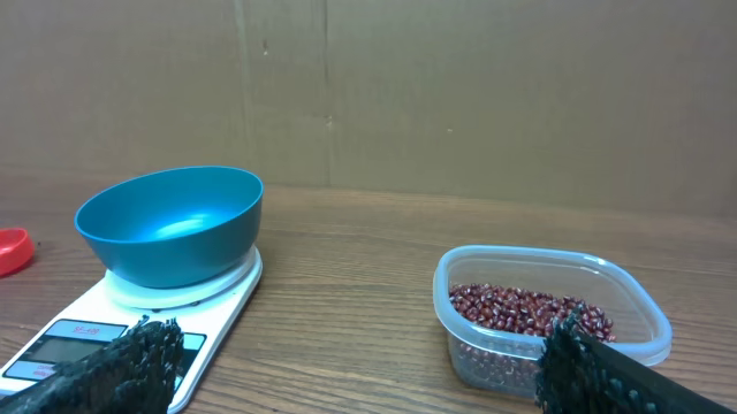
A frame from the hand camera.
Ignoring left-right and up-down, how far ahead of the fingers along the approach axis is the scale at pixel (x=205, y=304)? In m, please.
0.199 m
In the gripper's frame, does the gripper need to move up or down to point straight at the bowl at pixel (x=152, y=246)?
down
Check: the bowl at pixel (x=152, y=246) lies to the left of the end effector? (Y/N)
Y
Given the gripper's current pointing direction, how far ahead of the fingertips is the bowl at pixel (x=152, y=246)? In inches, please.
7.2 in
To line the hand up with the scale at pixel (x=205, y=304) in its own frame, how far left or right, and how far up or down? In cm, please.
left: 14.7 cm and down: 15.2 cm
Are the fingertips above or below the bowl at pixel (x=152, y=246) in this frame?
below
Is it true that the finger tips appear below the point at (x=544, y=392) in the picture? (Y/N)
N
